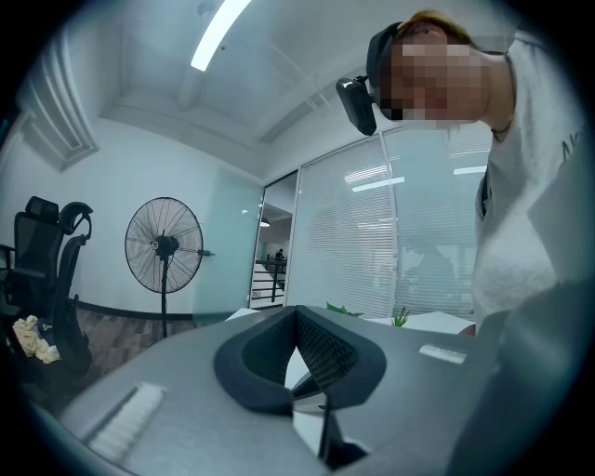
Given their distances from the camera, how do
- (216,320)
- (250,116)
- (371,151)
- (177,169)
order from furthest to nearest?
1. (250,116)
2. (216,320)
3. (177,169)
4. (371,151)

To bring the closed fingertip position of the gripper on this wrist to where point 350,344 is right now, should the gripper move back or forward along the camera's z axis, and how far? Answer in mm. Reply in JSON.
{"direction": "back", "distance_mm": 50}

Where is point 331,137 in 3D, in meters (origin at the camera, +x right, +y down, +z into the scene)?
(0.435, -1.310, 1.571)

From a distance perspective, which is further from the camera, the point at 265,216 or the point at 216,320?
the point at 265,216

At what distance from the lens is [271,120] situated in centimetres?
201.6

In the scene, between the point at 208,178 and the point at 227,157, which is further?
the point at 227,157

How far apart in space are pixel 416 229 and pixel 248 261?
2.200m

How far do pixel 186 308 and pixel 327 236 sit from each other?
204.7cm

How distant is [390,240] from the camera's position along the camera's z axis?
96.0 centimetres

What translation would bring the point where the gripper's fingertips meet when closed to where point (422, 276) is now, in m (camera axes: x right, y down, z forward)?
(0.859, 0.219, 0.658)

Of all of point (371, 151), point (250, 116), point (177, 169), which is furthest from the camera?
point (250, 116)

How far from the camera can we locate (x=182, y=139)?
1501 mm

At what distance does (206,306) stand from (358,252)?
2081 millimetres

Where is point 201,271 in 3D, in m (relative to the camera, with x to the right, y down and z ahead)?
(-1.327, 0.474, 1.676)

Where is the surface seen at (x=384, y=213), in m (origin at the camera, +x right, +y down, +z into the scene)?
(0.705, -0.197, 1.030)

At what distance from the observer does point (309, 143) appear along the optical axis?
1840mm

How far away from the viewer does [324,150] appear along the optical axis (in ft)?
5.271

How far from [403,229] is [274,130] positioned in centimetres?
289.2

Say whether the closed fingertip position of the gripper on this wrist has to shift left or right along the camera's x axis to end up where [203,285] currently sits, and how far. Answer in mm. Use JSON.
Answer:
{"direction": "left", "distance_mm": 1326}

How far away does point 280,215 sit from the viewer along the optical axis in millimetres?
2132

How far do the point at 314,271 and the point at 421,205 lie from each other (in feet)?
3.633

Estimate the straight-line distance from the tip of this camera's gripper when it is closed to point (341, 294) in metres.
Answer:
1.197

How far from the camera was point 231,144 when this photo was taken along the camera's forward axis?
210.6 centimetres

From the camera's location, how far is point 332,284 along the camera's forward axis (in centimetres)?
123.6

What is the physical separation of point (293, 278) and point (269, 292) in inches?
46.91

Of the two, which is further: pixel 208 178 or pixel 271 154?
pixel 271 154

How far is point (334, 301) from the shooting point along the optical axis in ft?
3.888
